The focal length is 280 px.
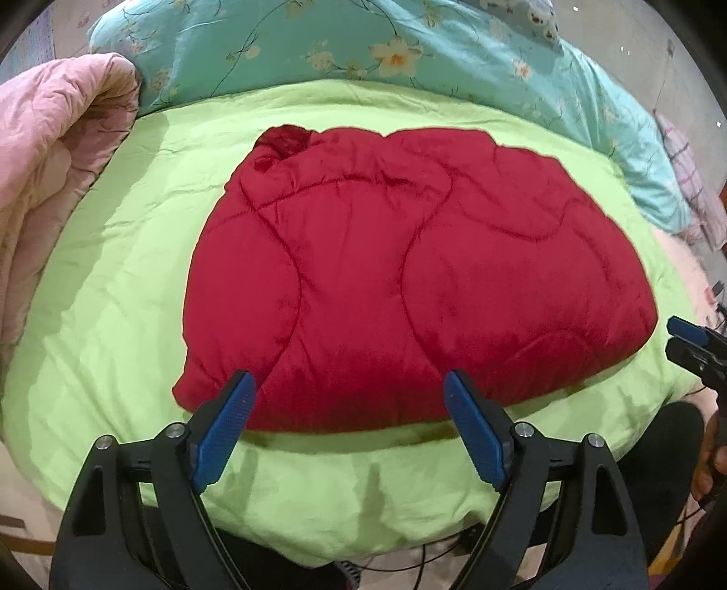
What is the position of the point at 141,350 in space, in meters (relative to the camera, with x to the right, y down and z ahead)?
(-0.198, 0.051, 0.209)

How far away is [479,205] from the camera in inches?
7.73

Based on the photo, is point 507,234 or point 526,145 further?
point 526,145

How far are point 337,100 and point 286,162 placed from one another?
35.2cm

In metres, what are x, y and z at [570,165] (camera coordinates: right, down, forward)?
(0.536, -0.319, 0.465)

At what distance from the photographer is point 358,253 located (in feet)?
0.555

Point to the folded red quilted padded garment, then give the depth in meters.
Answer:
[409,272], 0.164 meters

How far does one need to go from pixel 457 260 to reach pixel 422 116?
482 millimetres

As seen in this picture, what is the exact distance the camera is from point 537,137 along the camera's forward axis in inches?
19.54

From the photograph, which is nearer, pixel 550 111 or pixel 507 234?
pixel 507 234

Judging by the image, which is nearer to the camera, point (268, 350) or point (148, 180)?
point (268, 350)

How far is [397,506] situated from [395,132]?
376mm

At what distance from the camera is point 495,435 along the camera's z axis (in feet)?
0.221

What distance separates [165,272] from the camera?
0.844 feet

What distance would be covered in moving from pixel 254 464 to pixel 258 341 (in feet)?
0.338

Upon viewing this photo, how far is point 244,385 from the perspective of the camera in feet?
0.324

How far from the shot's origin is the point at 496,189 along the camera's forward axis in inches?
8.34

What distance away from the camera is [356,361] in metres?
0.146

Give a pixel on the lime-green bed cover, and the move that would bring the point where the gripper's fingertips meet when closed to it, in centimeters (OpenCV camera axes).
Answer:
(114, 295), offset (-27.0, -3.6, 10.6)
